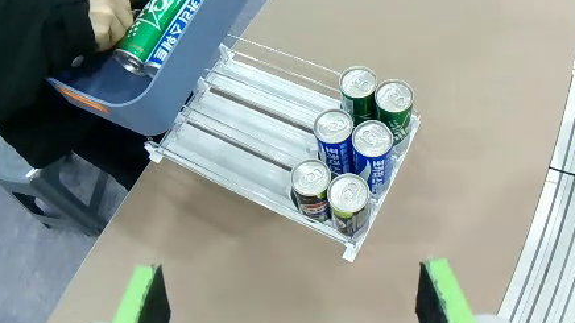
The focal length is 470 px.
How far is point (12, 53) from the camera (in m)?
0.461
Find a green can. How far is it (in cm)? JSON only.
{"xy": [135, 48], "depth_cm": 53.8}
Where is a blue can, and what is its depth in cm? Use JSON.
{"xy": [334, 125], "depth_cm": 60.3}
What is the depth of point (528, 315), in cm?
68.5
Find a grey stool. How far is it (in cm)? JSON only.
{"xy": [37, 189], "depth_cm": 139.6}
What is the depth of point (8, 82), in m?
0.468
